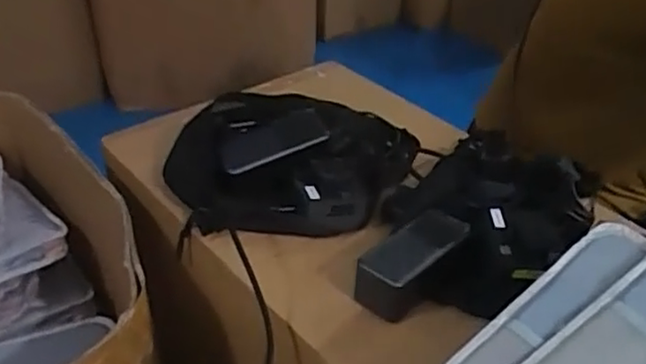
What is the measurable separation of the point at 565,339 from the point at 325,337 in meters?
0.247

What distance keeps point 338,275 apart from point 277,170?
0.159 m

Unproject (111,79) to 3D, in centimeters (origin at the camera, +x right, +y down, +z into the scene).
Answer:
(-75.2, -36.6, 236.3)

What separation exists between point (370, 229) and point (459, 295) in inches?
5.41

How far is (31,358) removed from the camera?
2.880 ft

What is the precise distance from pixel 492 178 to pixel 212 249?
324 mm

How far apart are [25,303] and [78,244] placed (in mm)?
131

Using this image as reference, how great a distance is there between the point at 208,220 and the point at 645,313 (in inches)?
17.53

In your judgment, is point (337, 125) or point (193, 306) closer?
point (193, 306)

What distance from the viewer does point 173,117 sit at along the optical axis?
91.5 cm

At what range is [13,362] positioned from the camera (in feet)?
2.836

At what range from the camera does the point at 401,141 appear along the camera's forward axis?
0.845 metres

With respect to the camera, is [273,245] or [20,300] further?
[20,300]

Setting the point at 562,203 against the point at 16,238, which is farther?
the point at 16,238

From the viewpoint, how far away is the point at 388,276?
0.617 metres

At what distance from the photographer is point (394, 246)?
661mm

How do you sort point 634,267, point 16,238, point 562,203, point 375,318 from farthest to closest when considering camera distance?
point 16,238, point 562,203, point 375,318, point 634,267

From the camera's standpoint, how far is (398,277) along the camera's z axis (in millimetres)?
614

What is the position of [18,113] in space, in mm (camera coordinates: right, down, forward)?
(-439, -98, 956)

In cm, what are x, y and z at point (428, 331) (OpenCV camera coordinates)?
(9.9, 14.1, 62.4)

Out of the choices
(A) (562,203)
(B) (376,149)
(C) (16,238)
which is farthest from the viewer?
(C) (16,238)

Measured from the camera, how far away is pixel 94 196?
0.913m

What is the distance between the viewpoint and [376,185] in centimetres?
81.8
